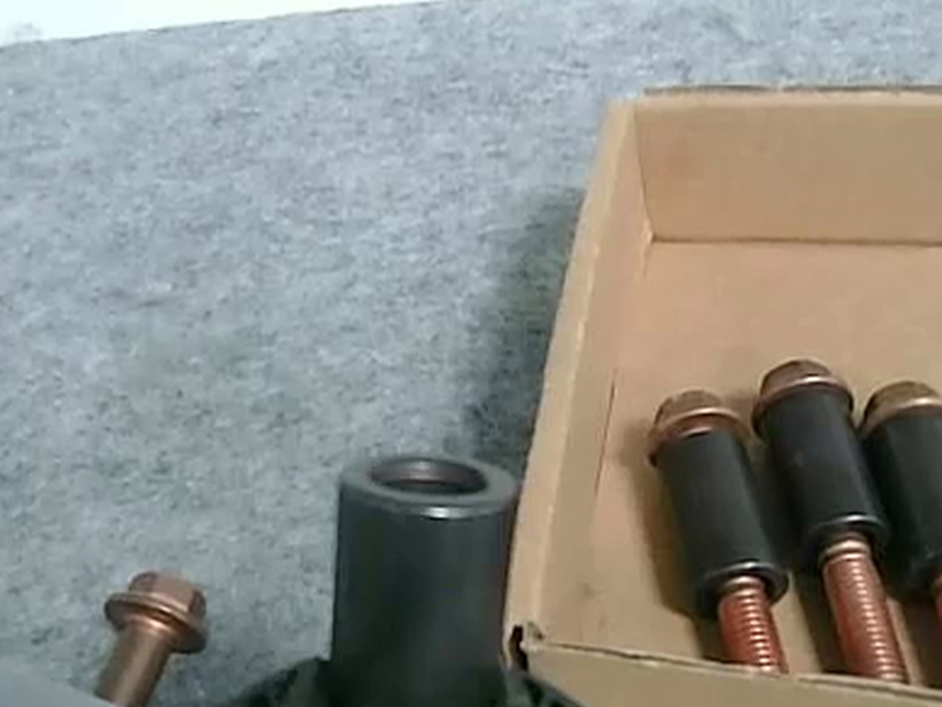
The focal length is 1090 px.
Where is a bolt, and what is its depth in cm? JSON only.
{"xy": [804, 414], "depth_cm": 21.7}
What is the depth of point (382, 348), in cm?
27.0
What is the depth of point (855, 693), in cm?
15.5
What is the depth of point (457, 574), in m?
0.115
